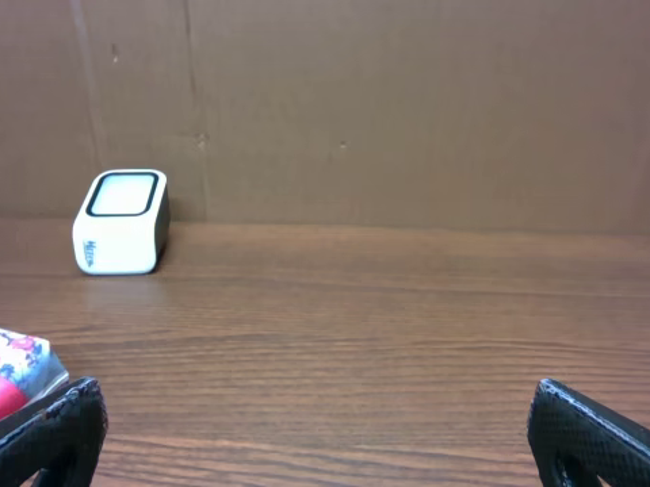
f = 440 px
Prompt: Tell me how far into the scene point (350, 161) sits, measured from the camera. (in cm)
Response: The depth is 60.6 cm.

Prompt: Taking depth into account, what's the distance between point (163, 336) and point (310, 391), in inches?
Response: That's roughly 6.0 in.

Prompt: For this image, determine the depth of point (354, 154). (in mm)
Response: Maybe 602 mm.

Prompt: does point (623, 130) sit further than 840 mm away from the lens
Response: no

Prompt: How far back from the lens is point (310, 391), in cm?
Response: Depth: 34.4 cm.

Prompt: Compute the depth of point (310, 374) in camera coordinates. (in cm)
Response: Roughly 36.2 cm.

